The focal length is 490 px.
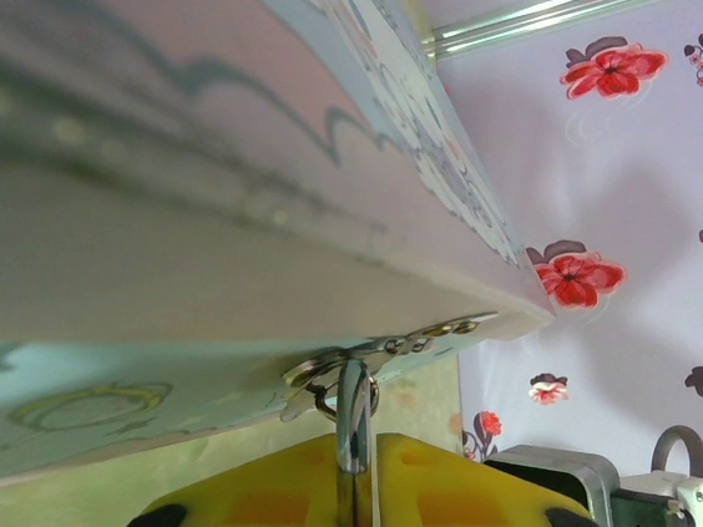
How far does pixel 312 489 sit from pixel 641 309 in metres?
0.61

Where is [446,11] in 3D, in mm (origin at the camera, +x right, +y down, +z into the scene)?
(131, -344, 670)

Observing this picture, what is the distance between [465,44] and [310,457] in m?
0.73

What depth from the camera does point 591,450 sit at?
0.56 metres

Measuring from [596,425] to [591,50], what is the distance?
0.48 meters

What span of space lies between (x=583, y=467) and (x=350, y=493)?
0.12m

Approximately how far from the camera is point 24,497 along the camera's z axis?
0.11m

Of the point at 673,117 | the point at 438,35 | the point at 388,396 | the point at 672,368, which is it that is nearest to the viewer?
the point at 388,396

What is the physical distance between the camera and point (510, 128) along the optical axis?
2.200 ft

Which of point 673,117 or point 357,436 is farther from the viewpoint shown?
point 673,117

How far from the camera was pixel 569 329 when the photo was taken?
0.59 meters

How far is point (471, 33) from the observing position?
69.5 centimetres

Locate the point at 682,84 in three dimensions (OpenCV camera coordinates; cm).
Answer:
(40.7, -22.1, 59.5)

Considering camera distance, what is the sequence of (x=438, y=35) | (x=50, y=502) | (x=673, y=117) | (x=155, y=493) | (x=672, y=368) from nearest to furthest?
(x=50, y=502), (x=155, y=493), (x=672, y=368), (x=673, y=117), (x=438, y=35)

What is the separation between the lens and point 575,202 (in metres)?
0.62

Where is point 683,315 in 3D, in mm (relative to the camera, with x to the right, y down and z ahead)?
(380, 60, 549)

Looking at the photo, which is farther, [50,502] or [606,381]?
[606,381]

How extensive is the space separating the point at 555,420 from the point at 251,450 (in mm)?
492

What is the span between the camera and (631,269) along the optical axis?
0.58 metres

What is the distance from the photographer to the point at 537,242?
24.72 inches

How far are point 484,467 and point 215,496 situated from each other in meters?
0.04

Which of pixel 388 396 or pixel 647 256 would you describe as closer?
pixel 388 396

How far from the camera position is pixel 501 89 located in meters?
0.69
